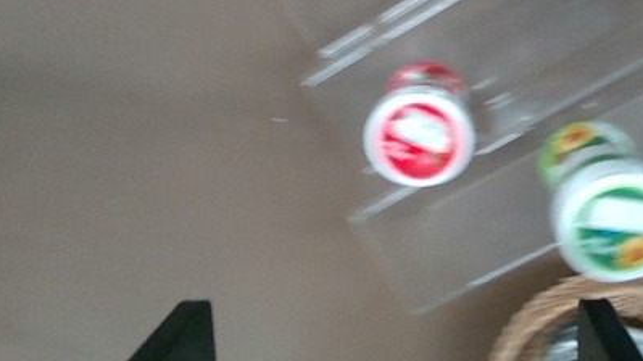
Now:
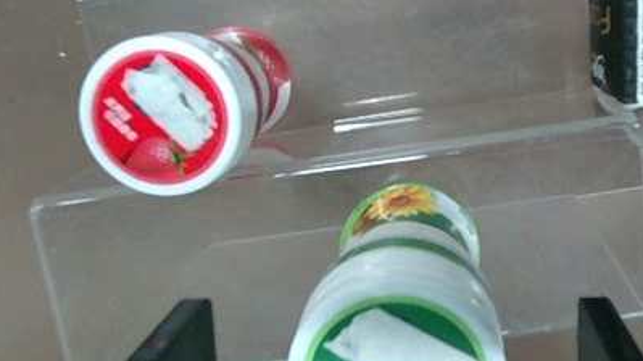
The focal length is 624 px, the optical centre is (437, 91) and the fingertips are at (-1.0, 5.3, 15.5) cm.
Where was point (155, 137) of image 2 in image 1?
[421, 153]
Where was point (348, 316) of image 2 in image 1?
[584, 207]
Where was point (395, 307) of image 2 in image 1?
[607, 194]
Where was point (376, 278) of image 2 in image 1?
[589, 183]
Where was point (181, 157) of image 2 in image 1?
[439, 158]
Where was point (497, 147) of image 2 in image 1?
[614, 83]
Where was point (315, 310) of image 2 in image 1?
[563, 211]
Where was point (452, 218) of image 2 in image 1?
[609, 134]
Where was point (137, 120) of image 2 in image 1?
[408, 147]
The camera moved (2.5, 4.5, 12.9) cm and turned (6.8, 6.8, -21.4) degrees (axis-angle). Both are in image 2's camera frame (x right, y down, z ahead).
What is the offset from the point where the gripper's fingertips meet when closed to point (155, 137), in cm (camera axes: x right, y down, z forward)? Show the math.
Match in image 1: (421, 153)
Lens distortion: small
With the camera's turn undone = (421, 153) rotated by (-6.8, -6.8, 21.4) degrees = (311, 204)
Shift in x = 311 − 155 = 156 px
Pixels from centre = 311 − 437 = -126 px
Depth = (focal length × move right − pixels from centre × move ahead) ÷ shift = (624 × 2.5 − (-126) × 12.9) ÷ 156 = (1560 − (-1625.4)) ÷ 156 = 3185.4 ÷ 156 = 20.4 cm
Right of the camera = (x − centre x) × depth ÷ focal length = (155 − 437) × 20.4 ÷ 624 = -9.2 cm
Down from the camera = (y − centre y) × depth ÷ focal length = (137 − 91) × 20.4 ÷ 624 = 1.5 cm
Offset = (right, down, depth) − fingertips = (-9.2, 1.5, 20.4) − (-1.0, 5.3, 15.5) = (-8.2, -3.8, 4.9) cm
Between the fingers? no
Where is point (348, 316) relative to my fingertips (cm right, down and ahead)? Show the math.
Match in image 1: (584, 207)
Lens distortion: small
With the camera's turn undone = (584, 207) rotated by (-6.8, -6.8, 21.4) degrees = (446, 315)
Shift in x = 446 − 348 = 98 px
Pixels from centre = 446 − 437 = 9 px
Depth = (focal length × move right − pixels from centre × move ahead) ÷ shift = (624 × 2.5 − 9 × 12.9) ÷ 98 = (1560 − 116.1) ÷ 98 = 1443.9 ÷ 98 = 14.7 cm
Right of the camera = (x − centre x) × depth ÷ focal length = (348 − 437) × 14.7 ÷ 624 = -2.1 cm
Down from the camera = (y − centre y) × depth ÷ focal length = (316 − 91) × 14.7 ÷ 624 = 5.3 cm
Offset = (right, down, depth) − fingertips = (-2.1, 5.3, 14.7) − (-1.0, 5.3, 15.5) = (-1.1, 0.0, -0.8) cm
Between the fingers? yes
